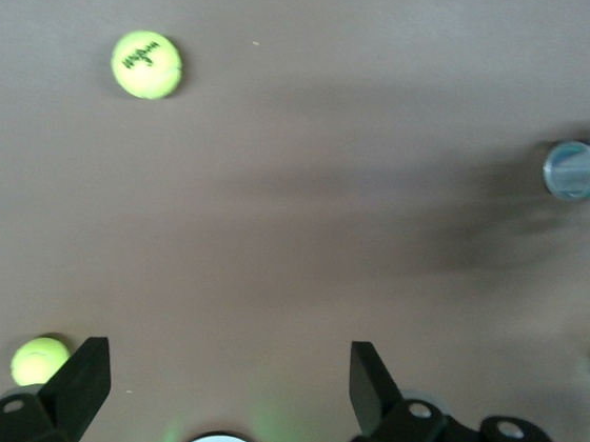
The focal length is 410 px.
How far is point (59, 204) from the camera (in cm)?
50.7
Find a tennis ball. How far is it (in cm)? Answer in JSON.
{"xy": [145, 63], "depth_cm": 40.4}
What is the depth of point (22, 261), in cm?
52.7
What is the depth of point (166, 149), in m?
0.498
